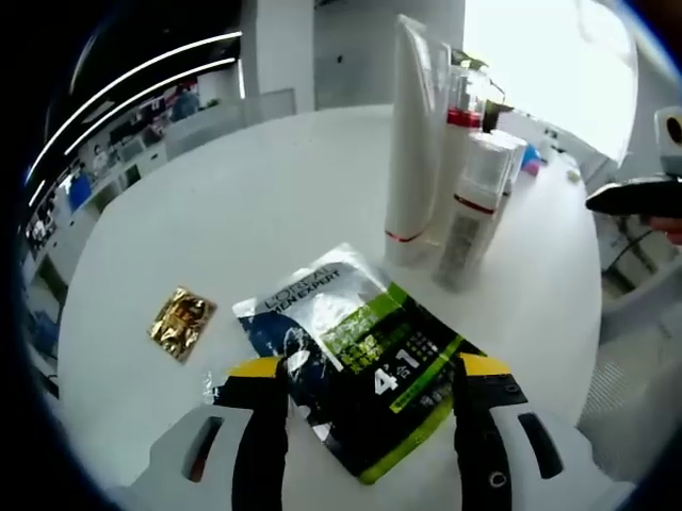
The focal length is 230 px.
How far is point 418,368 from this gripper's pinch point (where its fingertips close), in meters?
0.042

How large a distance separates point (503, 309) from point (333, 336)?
0.142 metres

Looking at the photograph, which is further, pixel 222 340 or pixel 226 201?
pixel 226 201

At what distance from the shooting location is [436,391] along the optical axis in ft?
0.393

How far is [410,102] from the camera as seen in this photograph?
0.322 ft

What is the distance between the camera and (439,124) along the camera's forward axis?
11.7 cm

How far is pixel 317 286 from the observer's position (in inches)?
6.93

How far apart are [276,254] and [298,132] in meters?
0.515

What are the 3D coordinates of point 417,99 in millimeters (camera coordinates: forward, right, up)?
(96, 29, 88)

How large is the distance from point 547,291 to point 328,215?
0.836 feet

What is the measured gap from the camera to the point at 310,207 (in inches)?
10.41

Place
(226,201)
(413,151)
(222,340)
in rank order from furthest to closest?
(226,201) > (222,340) > (413,151)

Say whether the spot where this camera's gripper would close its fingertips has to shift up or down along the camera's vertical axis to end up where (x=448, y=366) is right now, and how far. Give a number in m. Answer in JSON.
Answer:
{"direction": "down", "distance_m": 0.019}

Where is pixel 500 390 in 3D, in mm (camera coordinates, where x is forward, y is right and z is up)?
(67, 55, -51)

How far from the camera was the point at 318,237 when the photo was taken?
22.4 cm

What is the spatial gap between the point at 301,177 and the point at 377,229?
17.6 centimetres

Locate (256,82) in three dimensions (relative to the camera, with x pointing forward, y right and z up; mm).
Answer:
(1634, -1145, 1924)

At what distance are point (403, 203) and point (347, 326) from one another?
0.093 metres

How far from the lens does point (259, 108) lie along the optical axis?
51.23 inches

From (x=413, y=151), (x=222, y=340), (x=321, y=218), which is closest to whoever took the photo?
(x=413, y=151)

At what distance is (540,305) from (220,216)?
1.282 feet

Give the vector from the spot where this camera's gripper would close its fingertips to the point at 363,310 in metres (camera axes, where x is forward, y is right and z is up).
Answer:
(0.037, 0.003, 0.016)

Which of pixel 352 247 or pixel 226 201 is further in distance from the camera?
pixel 226 201

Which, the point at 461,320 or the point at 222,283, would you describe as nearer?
the point at 461,320

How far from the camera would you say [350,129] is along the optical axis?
0.559 m

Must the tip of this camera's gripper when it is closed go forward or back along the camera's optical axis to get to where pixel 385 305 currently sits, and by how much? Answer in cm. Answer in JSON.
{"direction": "forward", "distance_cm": 3.9}

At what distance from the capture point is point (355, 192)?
29.0 cm
